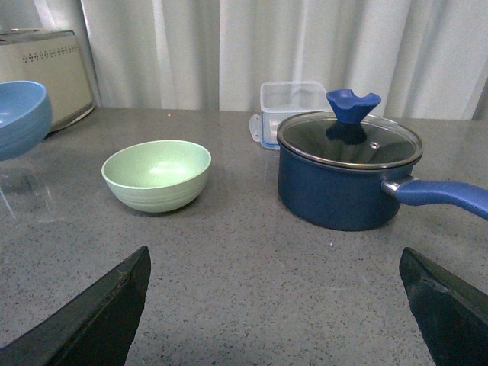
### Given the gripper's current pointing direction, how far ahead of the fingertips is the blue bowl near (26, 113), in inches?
Approximately 10 in.

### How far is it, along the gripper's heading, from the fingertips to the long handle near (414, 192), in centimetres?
Approximately 16 cm.

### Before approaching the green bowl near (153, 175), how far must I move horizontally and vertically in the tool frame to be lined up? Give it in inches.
Left: 5 in and down: 5 in.

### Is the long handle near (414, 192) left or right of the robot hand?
Right.

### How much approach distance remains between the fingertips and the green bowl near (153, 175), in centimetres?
Approximately 30 cm.

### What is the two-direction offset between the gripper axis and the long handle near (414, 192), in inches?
Right: 6 in and down: 3 in.

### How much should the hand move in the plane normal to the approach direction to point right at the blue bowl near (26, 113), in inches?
Left: 10 in and down: 1 in.

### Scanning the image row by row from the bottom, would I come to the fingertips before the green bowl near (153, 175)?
Yes.

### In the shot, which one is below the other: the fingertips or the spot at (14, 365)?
The spot at (14, 365).

